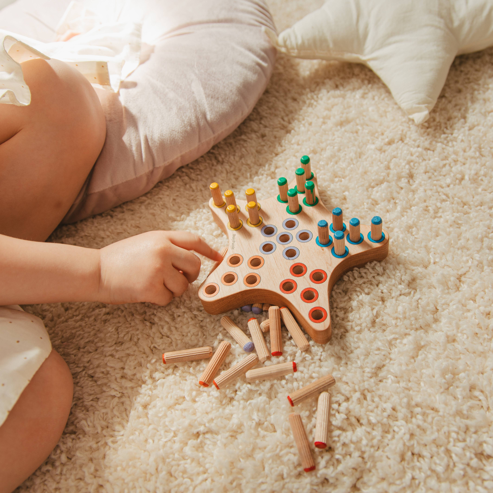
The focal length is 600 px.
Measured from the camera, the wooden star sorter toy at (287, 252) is 645mm away.
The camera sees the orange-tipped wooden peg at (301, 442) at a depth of 547mm.
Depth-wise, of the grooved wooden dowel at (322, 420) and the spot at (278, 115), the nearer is the grooved wooden dowel at (322, 420).
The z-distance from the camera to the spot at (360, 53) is 812mm.
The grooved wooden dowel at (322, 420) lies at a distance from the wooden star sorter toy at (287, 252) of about 181mm.
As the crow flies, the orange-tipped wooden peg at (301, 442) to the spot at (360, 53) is 523mm.
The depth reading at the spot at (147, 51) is 826mm.
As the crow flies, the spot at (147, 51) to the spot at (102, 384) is 461mm.
